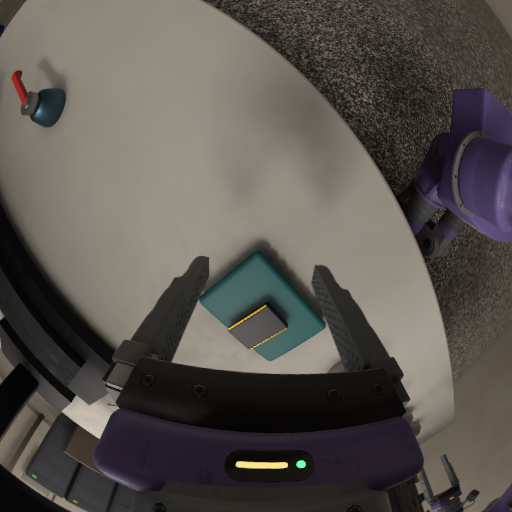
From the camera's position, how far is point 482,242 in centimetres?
101.0

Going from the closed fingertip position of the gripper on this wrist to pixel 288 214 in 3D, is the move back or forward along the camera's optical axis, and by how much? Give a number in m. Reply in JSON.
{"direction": "forward", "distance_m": 0.067}

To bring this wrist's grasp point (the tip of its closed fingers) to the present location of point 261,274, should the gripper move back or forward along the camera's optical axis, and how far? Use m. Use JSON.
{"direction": "forward", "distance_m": 0.069}

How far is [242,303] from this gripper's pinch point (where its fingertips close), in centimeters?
9.5

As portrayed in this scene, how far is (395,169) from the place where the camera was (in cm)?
90.6

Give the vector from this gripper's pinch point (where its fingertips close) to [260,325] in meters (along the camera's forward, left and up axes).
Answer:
(0.076, -0.001, -0.069)

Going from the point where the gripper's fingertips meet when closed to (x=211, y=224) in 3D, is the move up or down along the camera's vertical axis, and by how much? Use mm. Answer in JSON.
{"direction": "up", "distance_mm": 47}

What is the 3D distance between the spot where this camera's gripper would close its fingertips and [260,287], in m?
0.08

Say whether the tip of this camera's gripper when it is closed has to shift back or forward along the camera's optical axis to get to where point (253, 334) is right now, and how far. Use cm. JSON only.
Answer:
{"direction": "forward", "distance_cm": 8.1}

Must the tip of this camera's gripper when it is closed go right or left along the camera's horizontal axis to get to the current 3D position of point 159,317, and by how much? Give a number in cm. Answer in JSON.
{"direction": "left", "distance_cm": 4.8}

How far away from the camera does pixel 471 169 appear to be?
0.678 feet

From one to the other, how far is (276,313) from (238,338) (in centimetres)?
5.8

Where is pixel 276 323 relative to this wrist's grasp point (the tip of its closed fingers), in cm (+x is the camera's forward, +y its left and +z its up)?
(7.5, -1.9, -6.6)

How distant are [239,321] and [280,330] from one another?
0.05m

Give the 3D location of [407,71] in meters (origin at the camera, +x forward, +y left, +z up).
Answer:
(0.693, -0.844, 1.027)

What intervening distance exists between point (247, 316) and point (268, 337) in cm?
3.9

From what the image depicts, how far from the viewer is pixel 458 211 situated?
12.28 inches

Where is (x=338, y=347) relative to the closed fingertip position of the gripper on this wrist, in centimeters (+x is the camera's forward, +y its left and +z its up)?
(-6.7, -3.9, -3.6)

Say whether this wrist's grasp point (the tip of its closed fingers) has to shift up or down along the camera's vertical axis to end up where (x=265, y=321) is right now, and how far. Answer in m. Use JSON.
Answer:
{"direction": "down", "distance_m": 0.063}

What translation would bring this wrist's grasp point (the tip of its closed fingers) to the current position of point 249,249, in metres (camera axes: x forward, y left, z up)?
(0.082, 0.012, 0.019)
